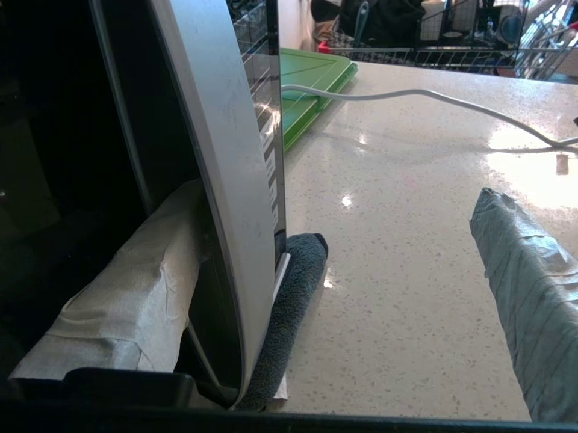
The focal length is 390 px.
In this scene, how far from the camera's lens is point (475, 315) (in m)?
0.295

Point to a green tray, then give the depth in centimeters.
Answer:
(310, 78), 63.4 centimeters

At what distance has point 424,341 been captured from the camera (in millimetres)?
280

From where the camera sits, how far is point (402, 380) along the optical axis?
259 millimetres

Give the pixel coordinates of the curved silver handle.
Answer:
(221, 180)

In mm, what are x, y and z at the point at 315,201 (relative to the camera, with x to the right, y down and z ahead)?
(29, -16, 424)

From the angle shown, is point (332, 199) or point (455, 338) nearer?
point (455, 338)

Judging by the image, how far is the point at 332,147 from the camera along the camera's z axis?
0.516 meters

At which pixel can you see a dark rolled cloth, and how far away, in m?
(292, 283), 0.300 m

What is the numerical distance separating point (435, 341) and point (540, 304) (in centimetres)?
21.3

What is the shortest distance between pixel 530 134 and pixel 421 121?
14.8 cm

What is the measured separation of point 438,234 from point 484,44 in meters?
0.976

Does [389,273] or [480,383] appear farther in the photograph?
[389,273]

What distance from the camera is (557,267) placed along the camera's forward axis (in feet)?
0.290

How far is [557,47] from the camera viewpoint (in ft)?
3.335

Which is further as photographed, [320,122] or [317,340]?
[320,122]

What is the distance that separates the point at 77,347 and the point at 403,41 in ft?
4.139

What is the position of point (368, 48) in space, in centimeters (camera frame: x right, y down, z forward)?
(24.7, -52.2, 118.6)

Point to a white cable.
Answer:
(431,95)

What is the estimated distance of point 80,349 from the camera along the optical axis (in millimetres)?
71

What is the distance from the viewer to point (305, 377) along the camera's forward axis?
266 millimetres
